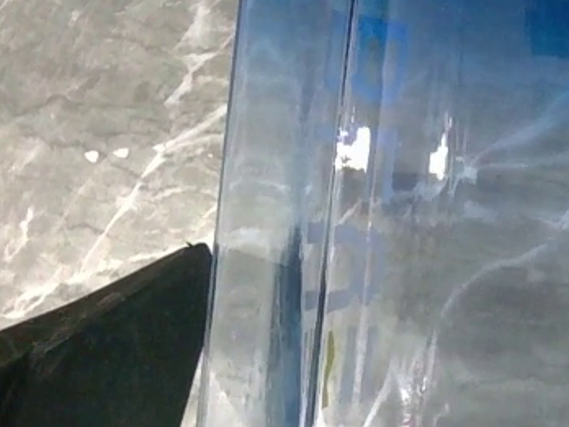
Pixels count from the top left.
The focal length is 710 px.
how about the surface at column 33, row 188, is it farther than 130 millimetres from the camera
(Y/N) Y
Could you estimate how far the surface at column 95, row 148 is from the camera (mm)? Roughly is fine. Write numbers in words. two hundred forty-seven millimetres
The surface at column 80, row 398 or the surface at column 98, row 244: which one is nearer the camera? the surface at column 80, row 398
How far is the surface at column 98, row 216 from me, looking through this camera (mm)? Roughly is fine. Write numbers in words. two hundred forty-eight millimetres
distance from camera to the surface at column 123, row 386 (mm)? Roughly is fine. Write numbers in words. one hundred nineteen millimetres
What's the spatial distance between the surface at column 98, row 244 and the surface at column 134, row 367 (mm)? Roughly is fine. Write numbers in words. one hundred thirty-one millimetres
